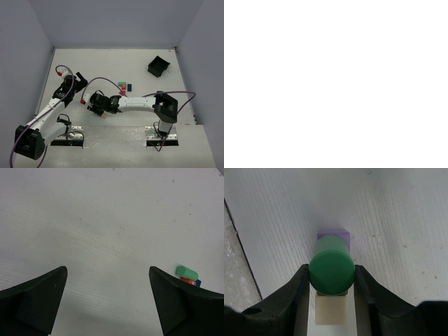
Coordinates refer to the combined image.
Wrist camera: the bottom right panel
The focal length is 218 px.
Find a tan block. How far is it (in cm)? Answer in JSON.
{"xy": [331, 311], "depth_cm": 20.6}
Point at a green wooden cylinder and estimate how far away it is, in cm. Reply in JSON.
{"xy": [331, 269], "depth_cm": 13.4}
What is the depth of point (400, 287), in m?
0.24
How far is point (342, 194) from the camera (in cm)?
22.0
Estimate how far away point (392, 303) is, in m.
0.08
